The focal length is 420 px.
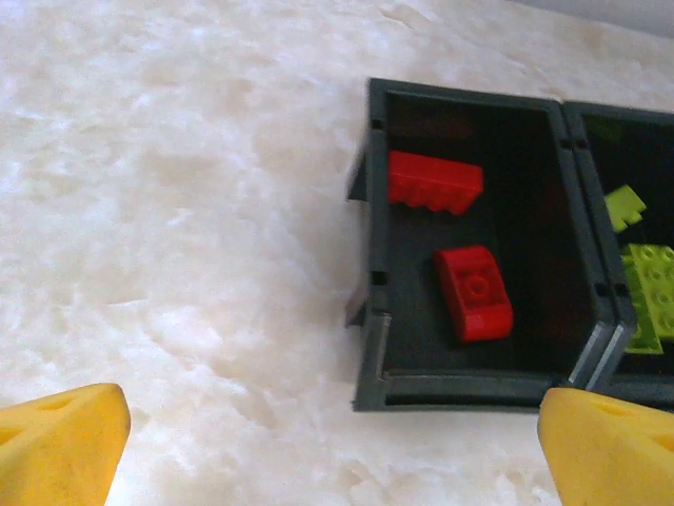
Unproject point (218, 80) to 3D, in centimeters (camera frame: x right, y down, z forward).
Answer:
(-8.9, -14.0, 32.8)

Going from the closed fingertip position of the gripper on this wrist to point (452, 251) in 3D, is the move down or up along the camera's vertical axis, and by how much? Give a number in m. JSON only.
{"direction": "up", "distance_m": 0.038}

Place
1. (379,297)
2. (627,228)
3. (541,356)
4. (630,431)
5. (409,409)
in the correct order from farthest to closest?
(627,228), (541,356), (409,409), (379,297), (630,431)

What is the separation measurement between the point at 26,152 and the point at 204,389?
0.207m

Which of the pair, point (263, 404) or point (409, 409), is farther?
point (263, 404)

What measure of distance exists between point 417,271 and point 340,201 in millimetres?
73

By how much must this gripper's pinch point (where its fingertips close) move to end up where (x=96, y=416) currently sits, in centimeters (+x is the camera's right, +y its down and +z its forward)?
(-4.8, -0.2, -1.1)

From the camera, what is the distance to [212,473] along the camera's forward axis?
0.221m

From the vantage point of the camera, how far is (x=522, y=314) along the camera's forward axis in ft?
0.852

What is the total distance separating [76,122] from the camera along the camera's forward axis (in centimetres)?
29.7

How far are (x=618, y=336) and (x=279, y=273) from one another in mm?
190

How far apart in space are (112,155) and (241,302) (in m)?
0.143

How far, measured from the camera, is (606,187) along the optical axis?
1.042 ft

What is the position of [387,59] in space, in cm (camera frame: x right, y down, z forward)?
(5.0, -17.1, 35.9)

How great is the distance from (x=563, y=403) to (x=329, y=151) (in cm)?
25.8

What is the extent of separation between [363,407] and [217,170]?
0.189 meters

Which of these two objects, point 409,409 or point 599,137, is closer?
point 409,409

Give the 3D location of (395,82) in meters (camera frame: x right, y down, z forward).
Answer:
(0.038, -0.101, 0.240)

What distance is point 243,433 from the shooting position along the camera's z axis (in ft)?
0.756

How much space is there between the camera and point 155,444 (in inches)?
8.79

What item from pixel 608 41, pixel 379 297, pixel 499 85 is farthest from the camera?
pixel 608 41

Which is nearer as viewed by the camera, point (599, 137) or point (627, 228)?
point (599, 137)

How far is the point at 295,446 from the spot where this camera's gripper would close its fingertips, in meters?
0.156

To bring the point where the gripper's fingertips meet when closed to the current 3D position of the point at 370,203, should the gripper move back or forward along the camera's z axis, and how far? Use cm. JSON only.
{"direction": "forward", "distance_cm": 11.4}

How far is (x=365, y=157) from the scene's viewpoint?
223 mm

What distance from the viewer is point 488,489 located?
23.4 cm

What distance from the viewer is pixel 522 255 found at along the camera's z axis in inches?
10.42
